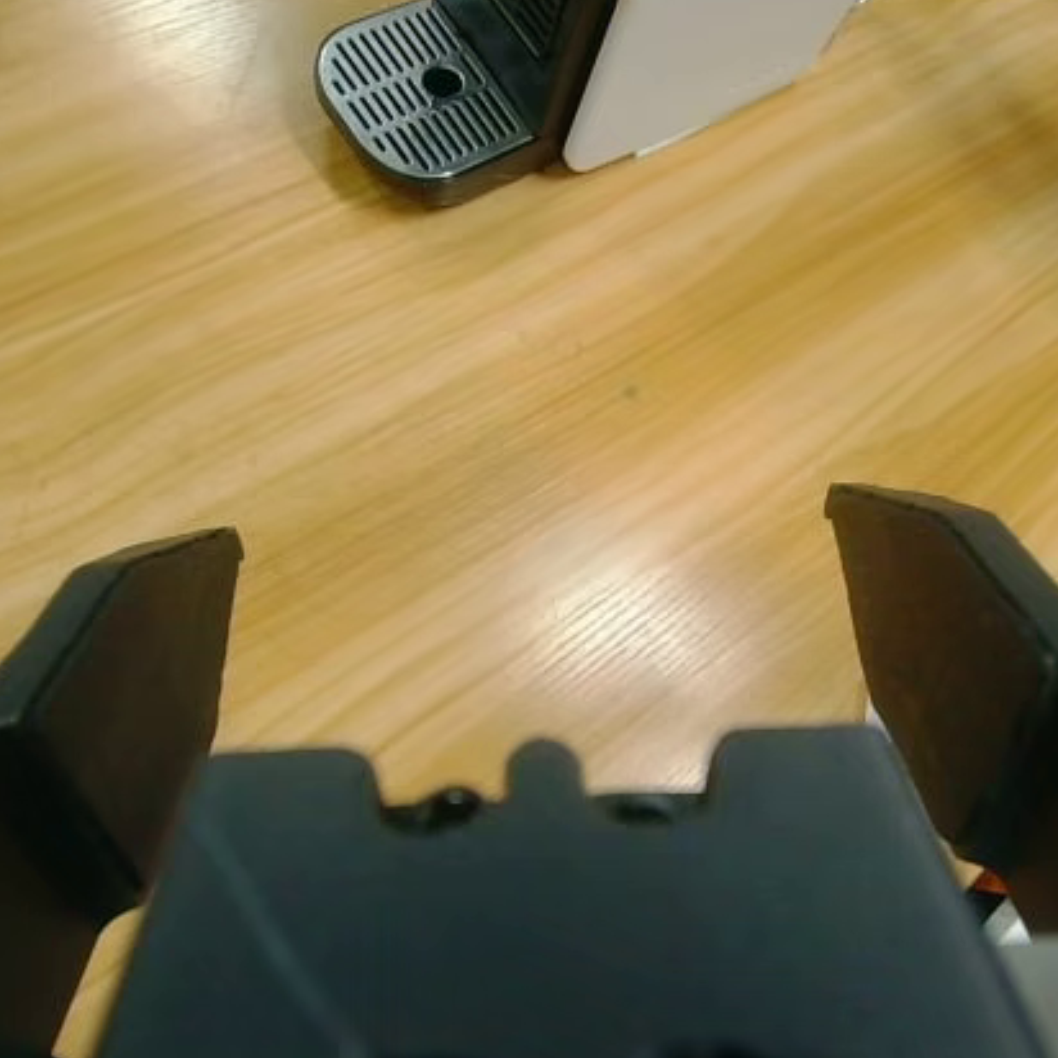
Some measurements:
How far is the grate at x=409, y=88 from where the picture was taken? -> ~33.7 cm
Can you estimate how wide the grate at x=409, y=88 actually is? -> ~8.2 cm
